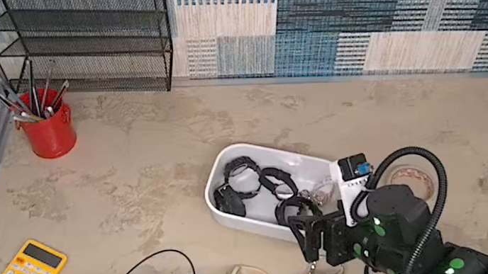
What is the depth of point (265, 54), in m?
1.225
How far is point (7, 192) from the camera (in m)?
1.052
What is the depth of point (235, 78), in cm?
126.3
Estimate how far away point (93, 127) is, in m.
1.165
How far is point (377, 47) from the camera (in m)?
1.213
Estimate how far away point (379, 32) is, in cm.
118.8
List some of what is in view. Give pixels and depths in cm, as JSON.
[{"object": "black rugged watch thin strap", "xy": [242, 175], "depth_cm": 106.8}, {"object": "black chunky digital watch", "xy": [227, 200], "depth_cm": 96.2}, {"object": "pens in cup", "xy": [30, 107], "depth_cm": 106.8}, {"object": "black wire mesh shelf", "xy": [77, 9], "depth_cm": 112.1}, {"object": "red pen cup", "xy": [54, 137], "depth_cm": 110.3}]
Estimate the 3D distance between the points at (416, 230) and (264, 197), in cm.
44.4
